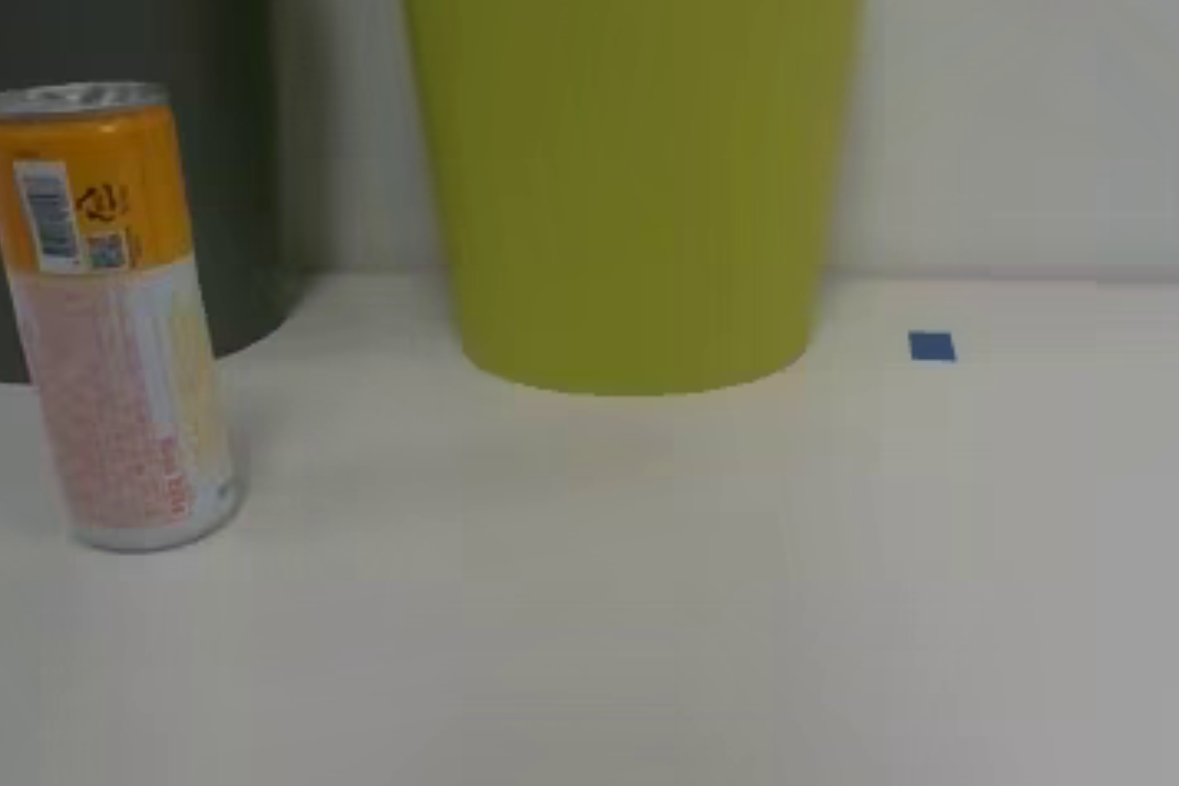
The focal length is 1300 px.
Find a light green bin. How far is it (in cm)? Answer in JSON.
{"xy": [635, 11], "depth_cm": 44.3}
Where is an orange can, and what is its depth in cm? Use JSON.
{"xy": [90, 209], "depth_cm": 35.2}
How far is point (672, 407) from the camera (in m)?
0.513
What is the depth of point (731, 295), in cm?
51.0
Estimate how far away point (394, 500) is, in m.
0.440
